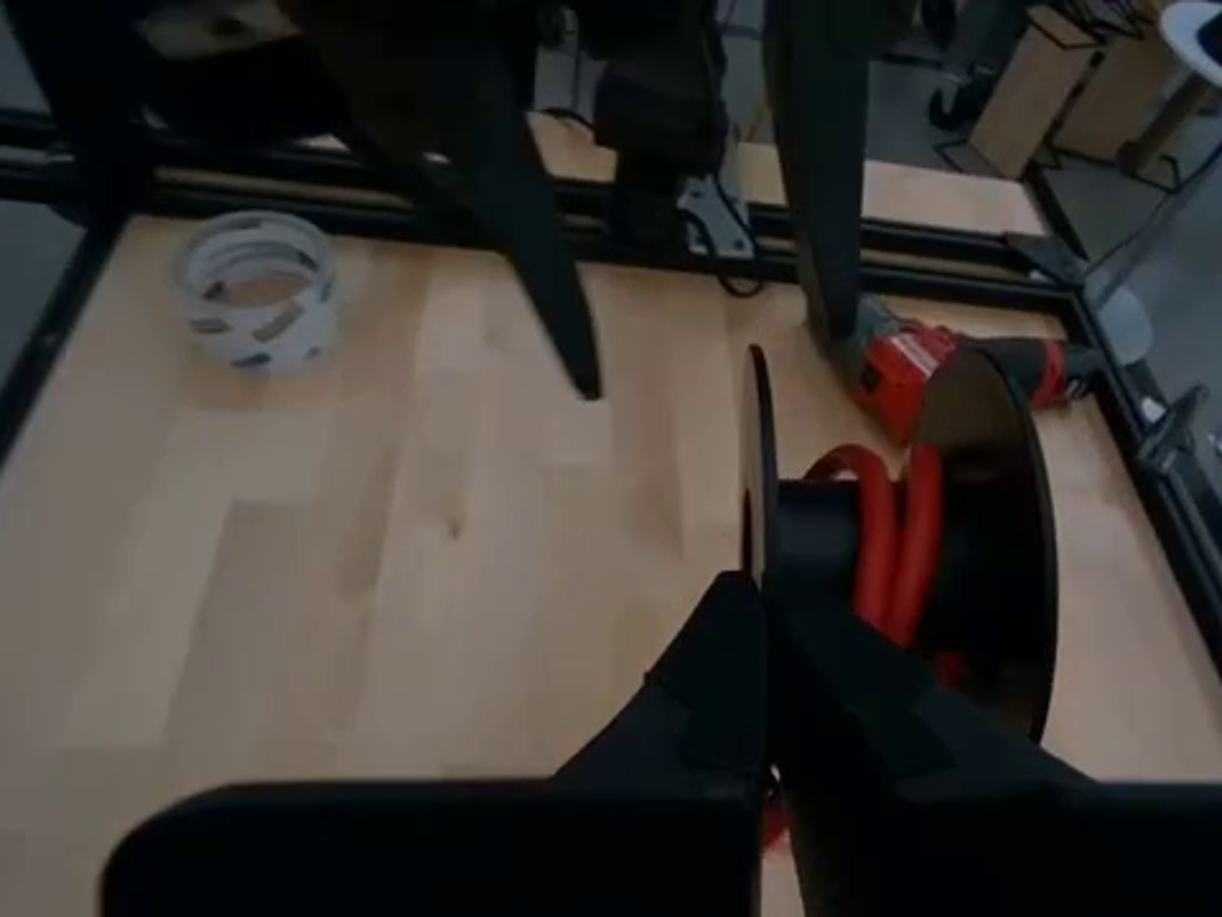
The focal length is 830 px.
**Question:** Would pushing the tape roll at pixel x=255, y=271 away from the small black spool at pixel x=991, y=607 send it rightward in this image?
[A] yes [B] no
**Answer:** [B] no

**Question:** Counting sideways only, which of the small black spool at pixel x=991, y=607 or the tape roll at pixel x=255, y=271 sits farther from the right side of the frame?
[A] the small black spool [B] the tape roll
**Answer:** [B] the tape roll

**Question:** Under the rule 'ignore the small black spool at pixel x=991, y=607 unless it is the farther of it and the drill at pixel x=889, y=357 from the lens', is the small black spool at pixel x=991, y=607 ignored?
[A] yes [B] no
**Answer:** [A] yes

**Question:** Is `depth(the drill at pixel x=889, y=357) - depth(the small black spool at pixel x=991, y=607)` negative or positive?
[A] positive [B] negative
**Answer:** [A] positive

